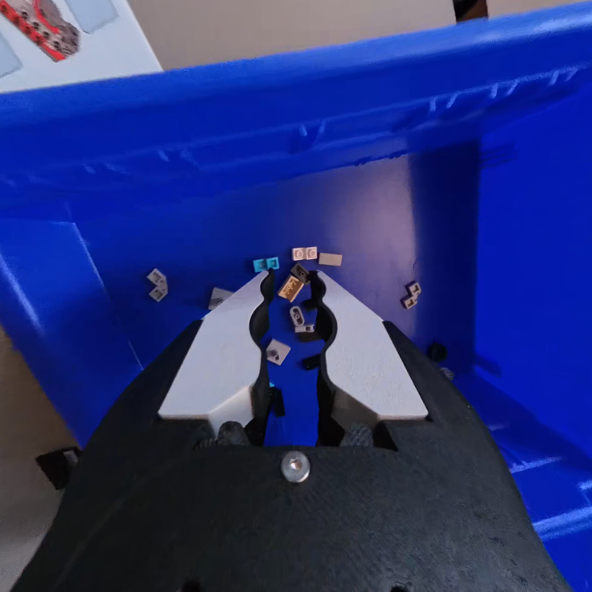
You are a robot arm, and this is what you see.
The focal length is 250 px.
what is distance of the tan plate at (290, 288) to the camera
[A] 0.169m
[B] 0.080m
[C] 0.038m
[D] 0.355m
A
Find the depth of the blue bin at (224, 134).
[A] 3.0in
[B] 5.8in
A
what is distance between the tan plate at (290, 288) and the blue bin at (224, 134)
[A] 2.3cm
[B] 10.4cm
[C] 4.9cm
B
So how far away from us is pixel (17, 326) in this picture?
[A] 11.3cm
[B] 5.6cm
A
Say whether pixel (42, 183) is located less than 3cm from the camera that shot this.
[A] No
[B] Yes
A
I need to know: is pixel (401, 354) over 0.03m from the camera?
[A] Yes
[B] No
A
